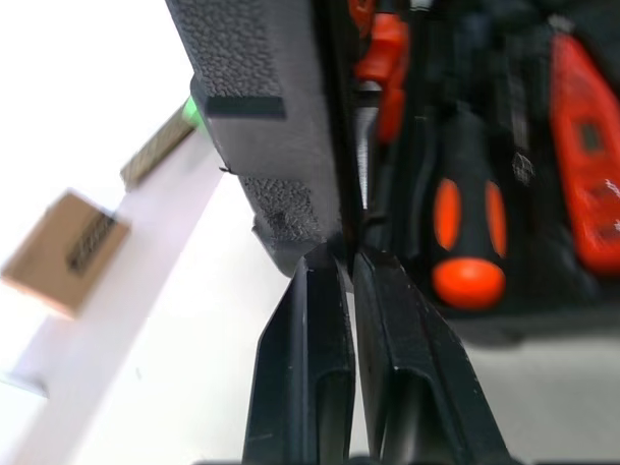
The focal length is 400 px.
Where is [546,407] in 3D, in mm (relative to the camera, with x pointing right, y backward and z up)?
(60, -100, -44)

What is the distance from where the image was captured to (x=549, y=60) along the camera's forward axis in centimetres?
15.2

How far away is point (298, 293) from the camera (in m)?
0.075

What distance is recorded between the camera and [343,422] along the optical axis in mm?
62

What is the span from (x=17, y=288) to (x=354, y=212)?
41.3 centimetres

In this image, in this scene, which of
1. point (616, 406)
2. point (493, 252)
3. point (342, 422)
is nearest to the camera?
point (342, 422)

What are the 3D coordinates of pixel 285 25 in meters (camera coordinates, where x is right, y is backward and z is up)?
(-0.004, -0.063, 0.032)

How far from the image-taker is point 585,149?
0.120 meters

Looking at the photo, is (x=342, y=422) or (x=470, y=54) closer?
(x=342, y=422)

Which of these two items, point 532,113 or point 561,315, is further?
point 532,113

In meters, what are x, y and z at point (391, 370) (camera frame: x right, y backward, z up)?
(0.012, -0.061, -0.021)

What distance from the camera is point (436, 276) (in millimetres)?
114

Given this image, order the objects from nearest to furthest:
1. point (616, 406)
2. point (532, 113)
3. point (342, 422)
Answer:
1. point (342, 422)
2. point (616, 406)
3. point (532, 113)

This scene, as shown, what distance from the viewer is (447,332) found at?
6.8cm

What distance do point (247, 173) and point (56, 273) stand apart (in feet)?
1.292

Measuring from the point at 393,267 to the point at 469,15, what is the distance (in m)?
0.159

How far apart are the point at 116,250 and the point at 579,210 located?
0.439m

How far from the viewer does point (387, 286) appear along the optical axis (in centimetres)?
7.5

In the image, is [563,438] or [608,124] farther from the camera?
[608,124]

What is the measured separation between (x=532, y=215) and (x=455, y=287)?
0.035 metres

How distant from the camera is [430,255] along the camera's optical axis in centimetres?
11.9

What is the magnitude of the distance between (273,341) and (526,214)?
0.306ft

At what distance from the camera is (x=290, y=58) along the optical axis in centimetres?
6.7
